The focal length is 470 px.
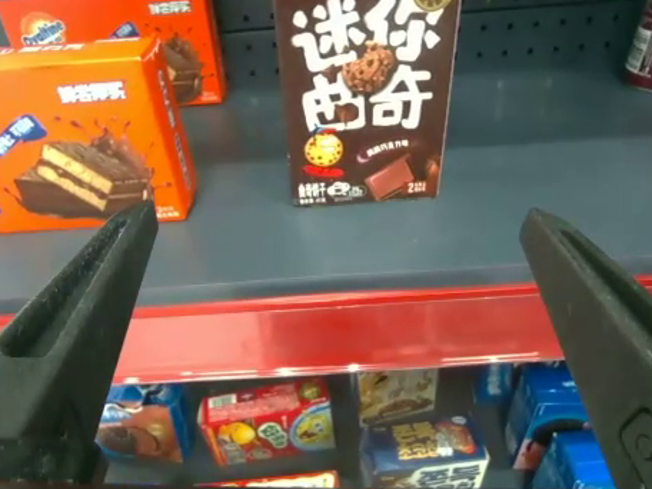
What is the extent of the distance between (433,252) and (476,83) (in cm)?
26.2

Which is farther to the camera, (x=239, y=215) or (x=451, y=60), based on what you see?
(x=239, y=215)

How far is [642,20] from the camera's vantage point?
0.399 m

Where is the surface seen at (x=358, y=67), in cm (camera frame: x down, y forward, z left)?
(-8.9, 23.8, -1.6)

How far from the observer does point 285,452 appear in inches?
23.01

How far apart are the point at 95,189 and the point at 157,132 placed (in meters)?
0.056

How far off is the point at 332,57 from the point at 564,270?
0.553 ft

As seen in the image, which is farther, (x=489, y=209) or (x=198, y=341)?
(x=489, y=209)

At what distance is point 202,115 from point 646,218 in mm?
341

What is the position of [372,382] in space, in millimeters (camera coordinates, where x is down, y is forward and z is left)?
(171, 584, -57)

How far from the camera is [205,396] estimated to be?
0.576m

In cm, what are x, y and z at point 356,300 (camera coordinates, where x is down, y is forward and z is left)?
(2.7, 22.7, -1.5)

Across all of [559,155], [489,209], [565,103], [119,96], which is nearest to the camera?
[119,96]

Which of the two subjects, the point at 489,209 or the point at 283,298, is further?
the point at 489,209

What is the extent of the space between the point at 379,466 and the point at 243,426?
0.195 meters

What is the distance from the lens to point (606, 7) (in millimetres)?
446

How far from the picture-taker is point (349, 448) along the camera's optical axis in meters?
0.591

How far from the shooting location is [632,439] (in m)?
0.082

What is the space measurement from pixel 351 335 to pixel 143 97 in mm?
156

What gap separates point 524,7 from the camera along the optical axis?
441 mm

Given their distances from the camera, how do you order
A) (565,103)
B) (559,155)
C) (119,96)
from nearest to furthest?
(119,96) → (559,155) → (565,103)

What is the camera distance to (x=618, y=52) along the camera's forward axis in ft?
1.546

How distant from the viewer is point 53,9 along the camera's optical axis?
0.369 m
